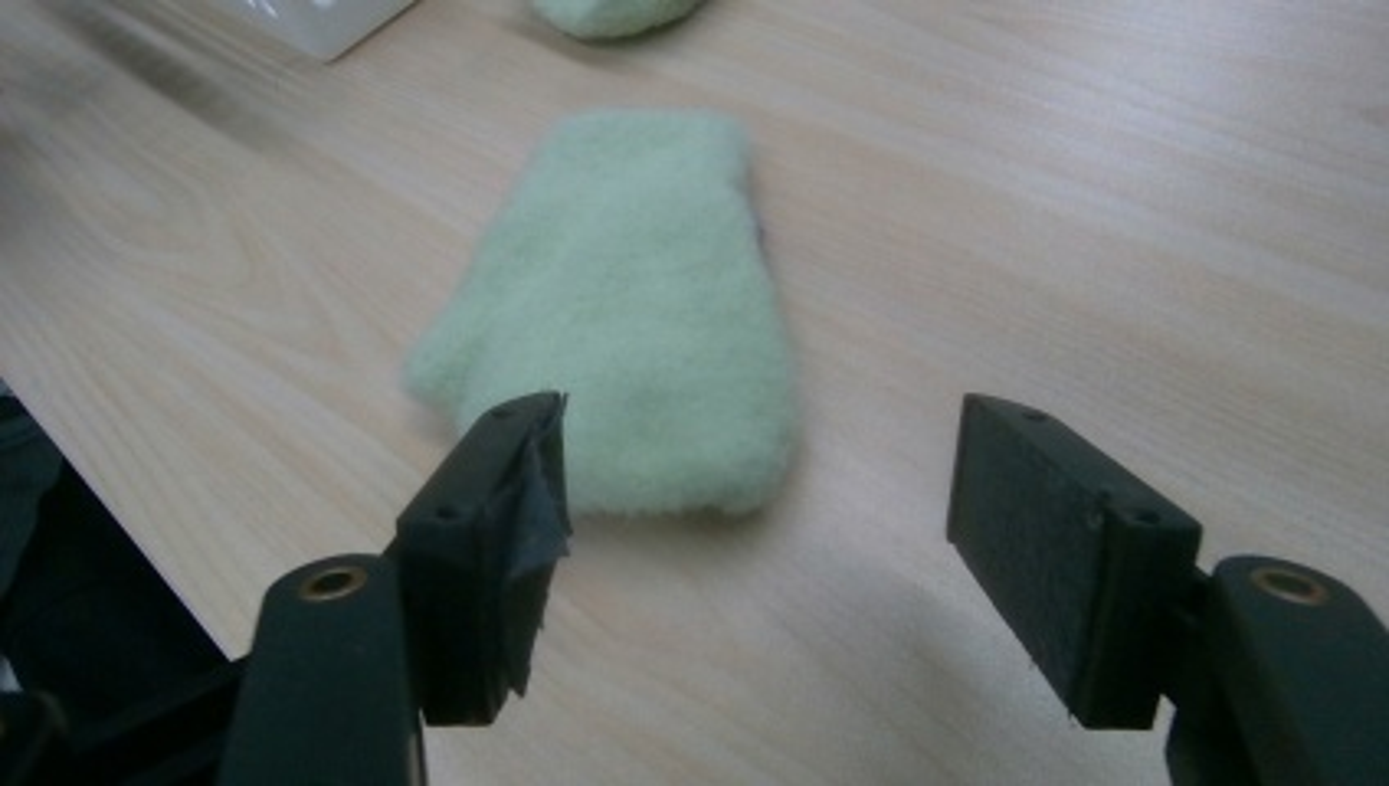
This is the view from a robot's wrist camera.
Can the hand, opened 10 centimetres, get around the green fabric at pixel (610, 309)?
1) Yes
2) No
Answer: 1
The green fabric at pixel (610, 309) is how far from the camera?
1) 8 centimetres
2) 16 centimetres
Answer: 2
